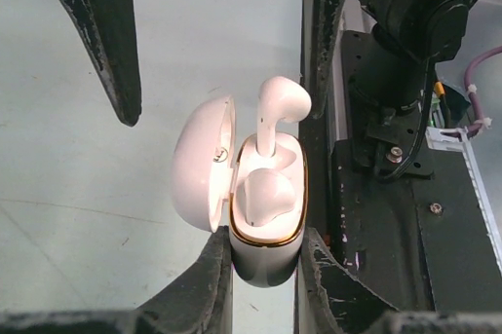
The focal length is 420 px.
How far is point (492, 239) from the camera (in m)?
0.324
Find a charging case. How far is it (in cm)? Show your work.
Pixel: (253, 181)
Edge pixels: (176, 148), (303, 230)
Size in pixels = sqrt((303 - 176)^2 + (230 - 148)^2) = 151 px
Real size ≈ 4.2 cm
Distance from the camera = focal length * real size / size in pixels = 420 * 4.2 / 151 = 11.7 cm
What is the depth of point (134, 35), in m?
0.154
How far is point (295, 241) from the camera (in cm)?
11.8
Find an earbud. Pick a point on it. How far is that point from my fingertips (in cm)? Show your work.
Where the fingertips would meet: at (271, 234), depth ≈ 14.9 cm
Earbud: at (283, 95), depth ≈ 13.5 cm
Forward = object depth - fingertip depth = 13.5 - 14.9 = -1.4 cm
Right of the fingertips ≈ 0.4 cm
Down from the fingertips ≈ -4.6 cm
Total distance = sqrt(forward^2 + right^2 + down^2) = sqrt((-1.4)^2 + 0.4^2 + (-4.6)^2) = 4.8 cm
